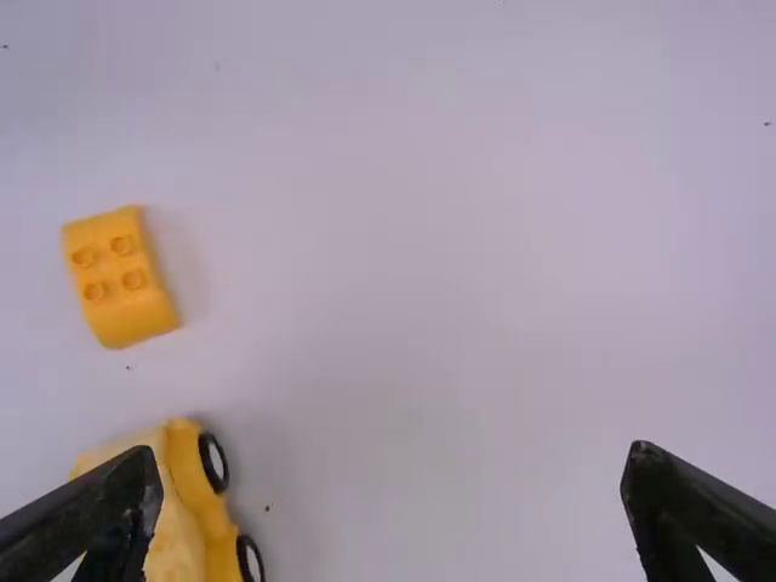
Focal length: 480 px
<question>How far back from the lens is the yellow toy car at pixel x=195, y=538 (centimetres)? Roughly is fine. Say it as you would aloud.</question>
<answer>eighteen centimetres</answer>
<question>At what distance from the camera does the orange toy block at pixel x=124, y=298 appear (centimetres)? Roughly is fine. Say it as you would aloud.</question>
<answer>twenty centimetres</answer>
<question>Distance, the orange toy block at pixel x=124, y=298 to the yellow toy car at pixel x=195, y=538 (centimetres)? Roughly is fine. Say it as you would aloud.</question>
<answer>ten centimetres</answer>
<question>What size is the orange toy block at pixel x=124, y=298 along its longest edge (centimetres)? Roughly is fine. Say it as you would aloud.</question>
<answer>six centimetres</answer>
